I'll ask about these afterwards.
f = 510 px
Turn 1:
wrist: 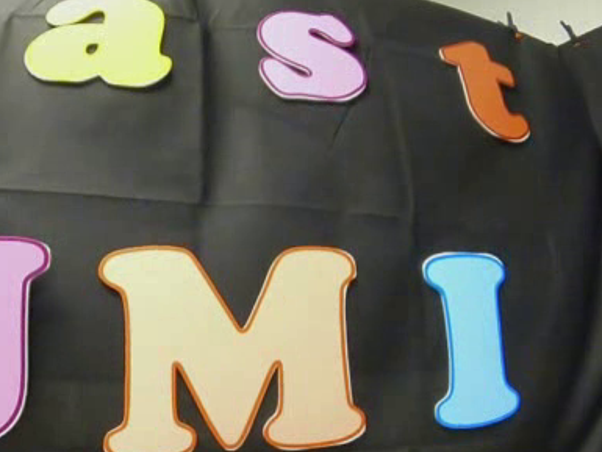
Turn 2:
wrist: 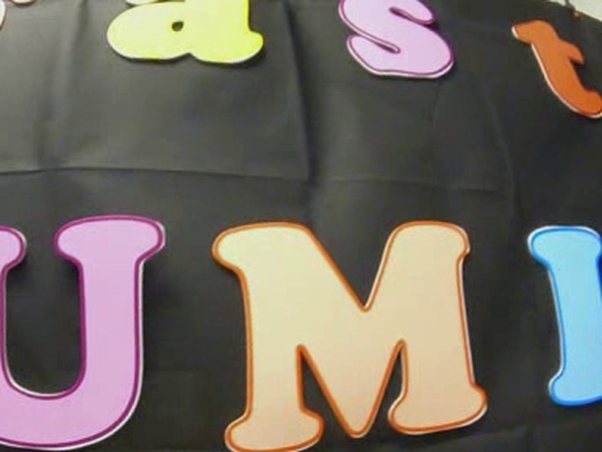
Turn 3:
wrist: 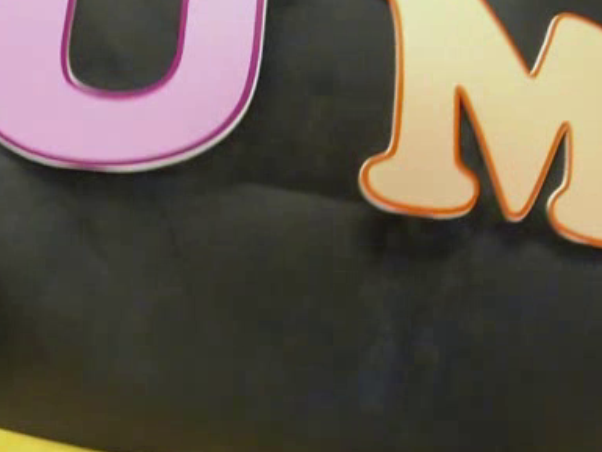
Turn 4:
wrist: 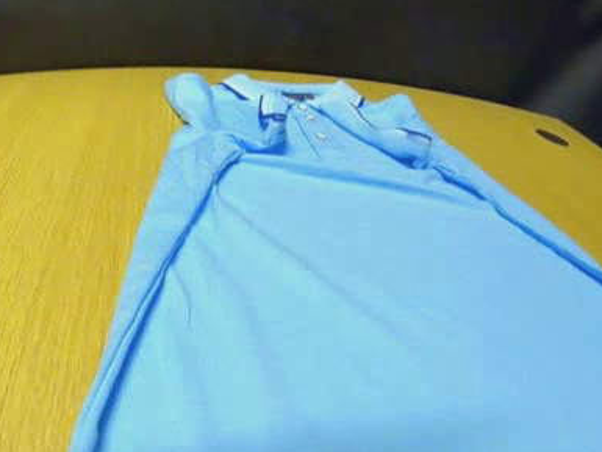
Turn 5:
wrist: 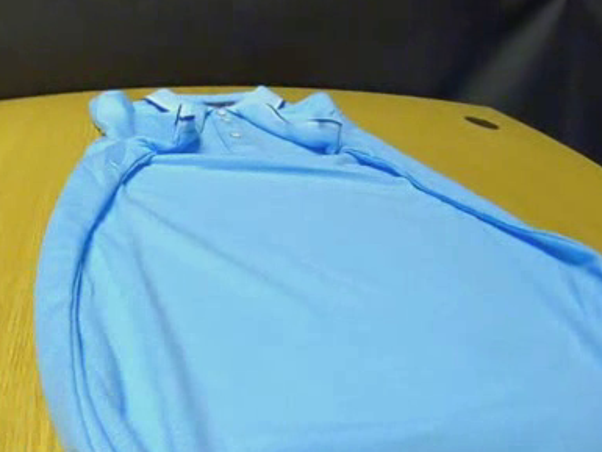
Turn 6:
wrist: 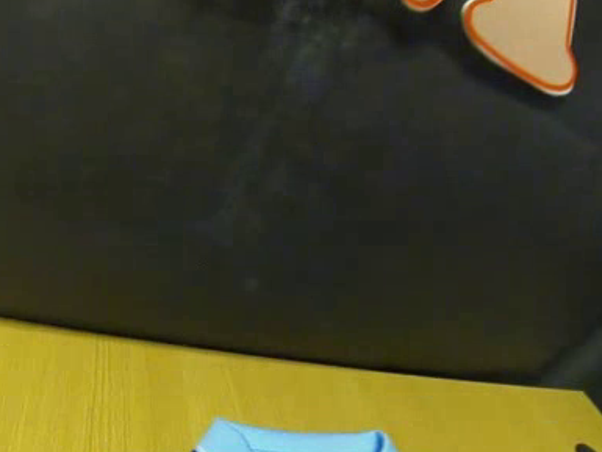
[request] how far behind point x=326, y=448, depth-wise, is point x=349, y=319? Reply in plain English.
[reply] 8.8 cm more distance.
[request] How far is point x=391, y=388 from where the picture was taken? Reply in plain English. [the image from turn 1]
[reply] It's about 63.2 cm away.
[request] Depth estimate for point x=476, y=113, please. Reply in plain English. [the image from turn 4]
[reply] I'd estimate 68.0 cm.
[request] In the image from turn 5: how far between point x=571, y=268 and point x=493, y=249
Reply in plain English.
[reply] approx 6.3 cm
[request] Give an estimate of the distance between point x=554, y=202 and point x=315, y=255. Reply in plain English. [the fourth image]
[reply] Approximately 29.8 cm.
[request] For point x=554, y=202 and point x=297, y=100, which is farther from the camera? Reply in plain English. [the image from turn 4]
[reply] The farther one is point x=297, y=100.
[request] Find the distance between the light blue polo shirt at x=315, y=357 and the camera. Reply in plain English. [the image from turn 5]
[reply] 19.8 cm from the camera.
